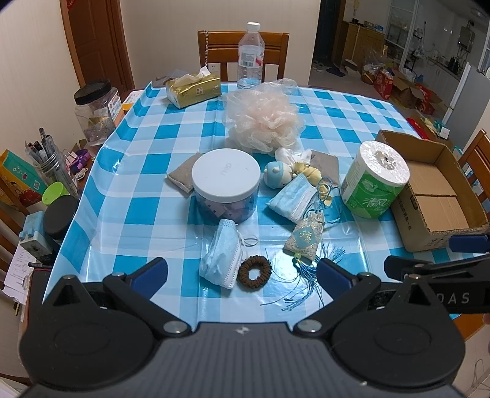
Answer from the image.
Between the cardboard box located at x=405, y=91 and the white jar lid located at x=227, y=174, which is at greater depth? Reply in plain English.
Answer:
The cardboard box is farther.
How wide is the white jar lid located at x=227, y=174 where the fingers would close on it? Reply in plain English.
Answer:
Around 0.10 metres across.
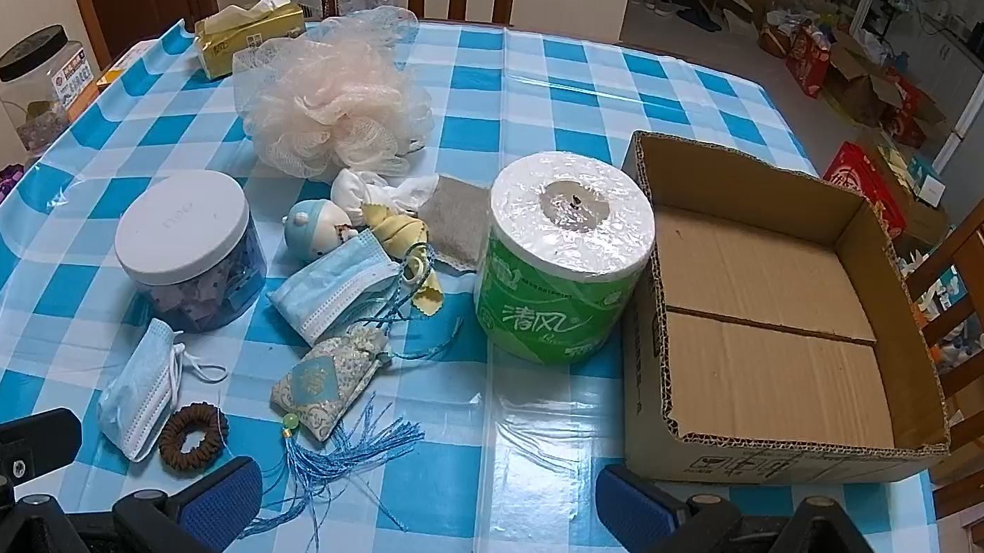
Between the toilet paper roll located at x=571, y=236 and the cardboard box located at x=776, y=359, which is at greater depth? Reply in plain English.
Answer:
The cardboard box is farther.
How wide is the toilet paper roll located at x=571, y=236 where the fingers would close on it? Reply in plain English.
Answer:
Around 0.09 metres across.
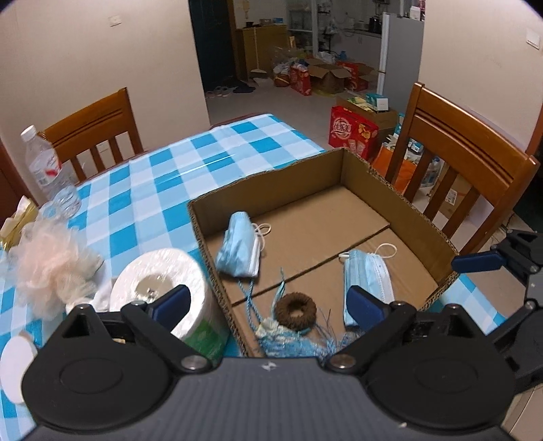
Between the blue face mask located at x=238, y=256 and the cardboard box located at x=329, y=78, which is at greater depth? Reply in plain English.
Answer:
The cardboard box is farther.
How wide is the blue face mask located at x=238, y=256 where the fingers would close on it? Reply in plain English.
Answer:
Around 0.05 metres across.
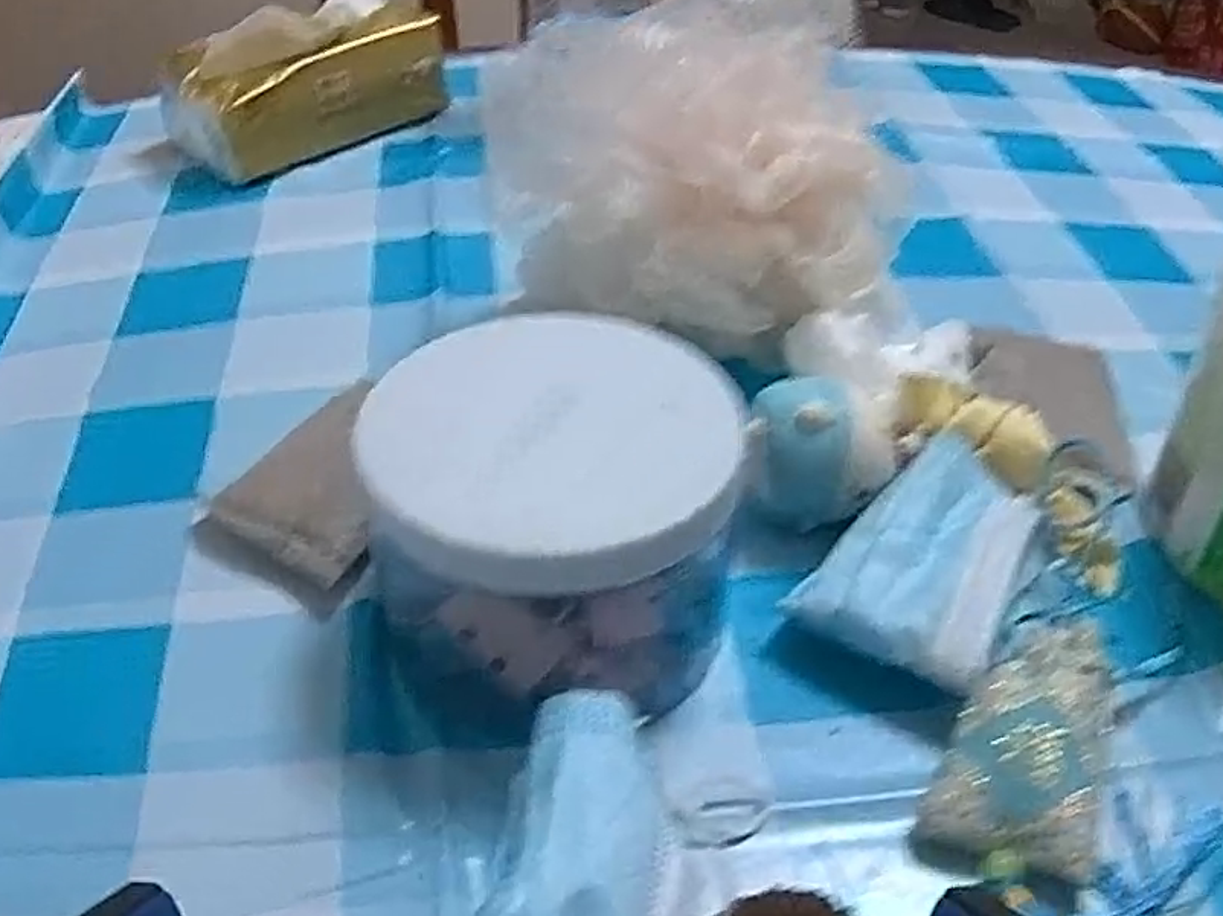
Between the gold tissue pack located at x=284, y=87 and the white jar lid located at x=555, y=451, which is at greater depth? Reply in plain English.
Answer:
The gold tissue pack is farther.
